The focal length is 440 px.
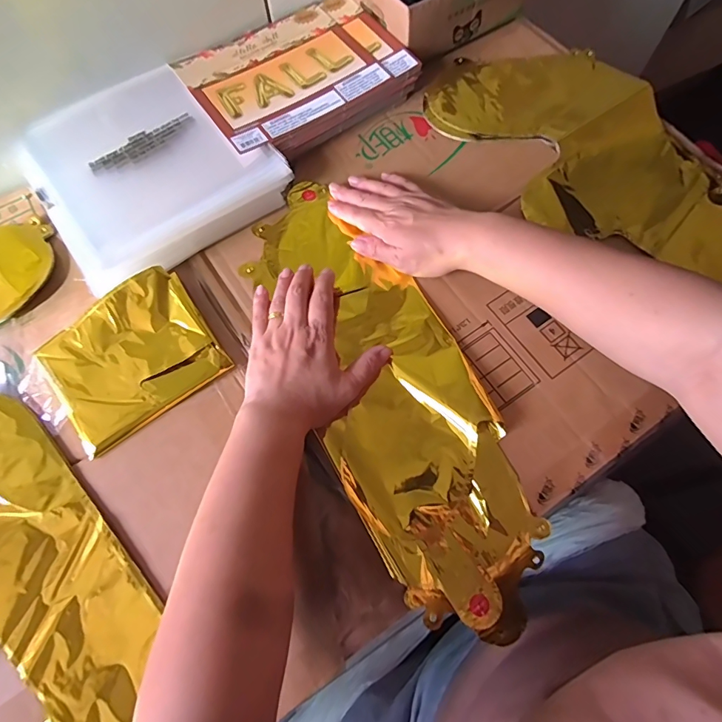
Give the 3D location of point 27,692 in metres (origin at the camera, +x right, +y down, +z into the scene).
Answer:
(-0.242, 0.241, 0.321)

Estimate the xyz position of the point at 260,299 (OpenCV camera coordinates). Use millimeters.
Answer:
(-94, -57, 410)

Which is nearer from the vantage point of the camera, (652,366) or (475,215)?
(652,366)

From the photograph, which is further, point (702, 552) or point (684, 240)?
point (702, 552)

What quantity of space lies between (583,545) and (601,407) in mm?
238

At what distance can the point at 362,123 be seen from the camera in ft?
1.676

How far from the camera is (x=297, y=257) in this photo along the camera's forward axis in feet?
1.472

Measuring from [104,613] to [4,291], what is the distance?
0.325 metres

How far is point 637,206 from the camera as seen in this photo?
0.456 m

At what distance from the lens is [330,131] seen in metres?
0.491

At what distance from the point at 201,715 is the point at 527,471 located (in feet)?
0.923

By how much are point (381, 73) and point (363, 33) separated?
70mm

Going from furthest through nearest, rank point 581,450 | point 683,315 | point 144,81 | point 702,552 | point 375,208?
point 702,552, point 144,81, point 375,208, point 581,450, point 683,315

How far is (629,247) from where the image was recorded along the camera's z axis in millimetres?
445

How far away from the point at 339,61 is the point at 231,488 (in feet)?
1.569

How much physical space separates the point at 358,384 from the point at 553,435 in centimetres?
17.6

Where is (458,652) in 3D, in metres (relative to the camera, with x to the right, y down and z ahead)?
(0.101, 0.301, 0.457)

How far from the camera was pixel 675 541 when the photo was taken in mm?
749

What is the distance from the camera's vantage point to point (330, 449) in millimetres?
382

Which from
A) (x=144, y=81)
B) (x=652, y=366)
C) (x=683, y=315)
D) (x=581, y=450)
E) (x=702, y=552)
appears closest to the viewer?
(x=683, y=315)

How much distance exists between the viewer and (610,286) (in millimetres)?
319

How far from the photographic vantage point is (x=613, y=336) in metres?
0.332

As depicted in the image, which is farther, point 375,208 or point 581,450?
point 375,208
